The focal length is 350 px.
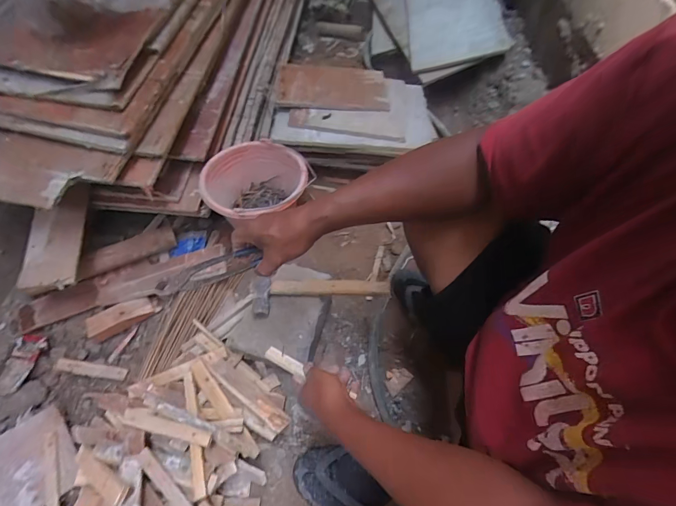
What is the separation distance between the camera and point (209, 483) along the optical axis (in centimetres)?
55.5

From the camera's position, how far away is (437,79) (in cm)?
116.6

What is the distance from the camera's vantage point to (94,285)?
0.879 meters

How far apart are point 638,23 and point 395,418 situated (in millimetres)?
1041

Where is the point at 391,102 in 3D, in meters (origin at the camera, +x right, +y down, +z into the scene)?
(0.156, -0.435, 1.016)

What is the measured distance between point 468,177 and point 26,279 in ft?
2.959

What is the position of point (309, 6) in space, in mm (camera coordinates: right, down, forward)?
(-122, -1069, 1524)

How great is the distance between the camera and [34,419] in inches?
28.13

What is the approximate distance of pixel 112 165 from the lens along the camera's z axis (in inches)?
27.86

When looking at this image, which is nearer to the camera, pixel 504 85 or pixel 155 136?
pixel 155 136

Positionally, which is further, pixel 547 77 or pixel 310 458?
pixel 547 77

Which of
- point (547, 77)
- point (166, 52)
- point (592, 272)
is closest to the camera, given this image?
point (592, 272)

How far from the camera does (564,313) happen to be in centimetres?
30.0

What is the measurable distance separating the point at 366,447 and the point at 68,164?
0.785m

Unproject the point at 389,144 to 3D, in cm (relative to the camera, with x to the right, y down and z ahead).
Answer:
(13.5, -28.5, 91.8)

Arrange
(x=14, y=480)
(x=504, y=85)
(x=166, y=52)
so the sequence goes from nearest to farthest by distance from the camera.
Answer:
1. (x=14, y=480)
2. (x=166, y=52)
3. (x=504, y=85)

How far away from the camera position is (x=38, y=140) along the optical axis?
28.77 inches

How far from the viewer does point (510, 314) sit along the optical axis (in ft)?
1.141

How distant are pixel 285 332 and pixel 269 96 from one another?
0.822 metres

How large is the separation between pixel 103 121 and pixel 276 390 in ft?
2.148

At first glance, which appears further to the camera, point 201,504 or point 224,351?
point 224,351

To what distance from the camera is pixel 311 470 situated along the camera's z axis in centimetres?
65.1
